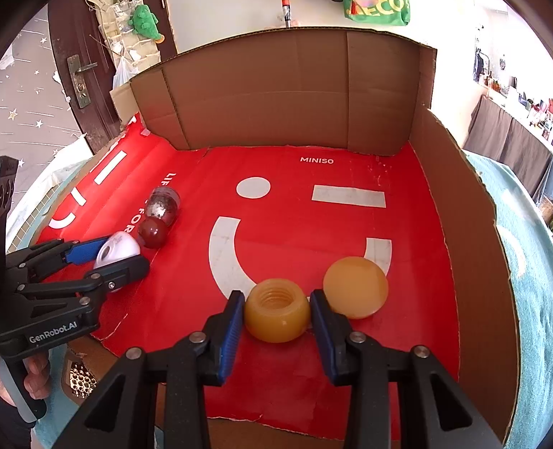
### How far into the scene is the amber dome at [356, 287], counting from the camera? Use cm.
11 cm.

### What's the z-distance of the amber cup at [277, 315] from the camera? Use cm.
10 cm.

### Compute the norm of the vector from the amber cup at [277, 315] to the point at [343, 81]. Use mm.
207 mm.

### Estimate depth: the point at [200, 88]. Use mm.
212 mm.

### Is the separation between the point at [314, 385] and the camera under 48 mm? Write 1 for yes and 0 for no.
0

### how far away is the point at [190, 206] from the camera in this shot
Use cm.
20 cm.

